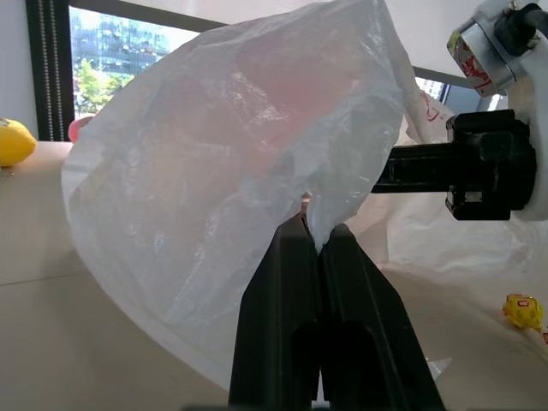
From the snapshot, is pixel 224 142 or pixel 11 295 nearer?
pixel 224 142

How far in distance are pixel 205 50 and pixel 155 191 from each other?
0.07 m

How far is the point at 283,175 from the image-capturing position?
0.10m

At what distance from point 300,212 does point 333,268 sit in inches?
1.03

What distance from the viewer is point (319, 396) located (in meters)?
0.07

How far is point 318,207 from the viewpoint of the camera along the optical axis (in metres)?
0.09

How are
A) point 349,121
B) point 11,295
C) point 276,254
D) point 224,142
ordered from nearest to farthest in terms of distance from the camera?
point 276,254 → point 349,121 → point 224,142 → point 11,295

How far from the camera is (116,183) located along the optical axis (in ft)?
0.55

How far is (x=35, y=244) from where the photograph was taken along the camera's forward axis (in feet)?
0.84

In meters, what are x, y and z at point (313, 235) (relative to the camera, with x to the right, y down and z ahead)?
(0.009, 0.007, 0.080)

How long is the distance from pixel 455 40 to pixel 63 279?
0.882 feet

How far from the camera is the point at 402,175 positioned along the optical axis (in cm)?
15.7

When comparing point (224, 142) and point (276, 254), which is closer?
point (276, 254)

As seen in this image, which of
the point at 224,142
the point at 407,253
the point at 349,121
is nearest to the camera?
the point at 349,121

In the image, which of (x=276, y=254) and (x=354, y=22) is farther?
(x=354, y=22)

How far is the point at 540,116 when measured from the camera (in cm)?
14.0

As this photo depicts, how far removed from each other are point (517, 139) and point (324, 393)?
0.14 metres

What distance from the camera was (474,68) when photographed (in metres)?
0.16

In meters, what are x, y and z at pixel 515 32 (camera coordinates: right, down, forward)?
(0.105, -0.076, 0.144)

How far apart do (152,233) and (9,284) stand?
13.4cm

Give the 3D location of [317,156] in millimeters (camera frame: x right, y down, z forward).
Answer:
(12, -14, 93)

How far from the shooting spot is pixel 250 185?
0.370 ft
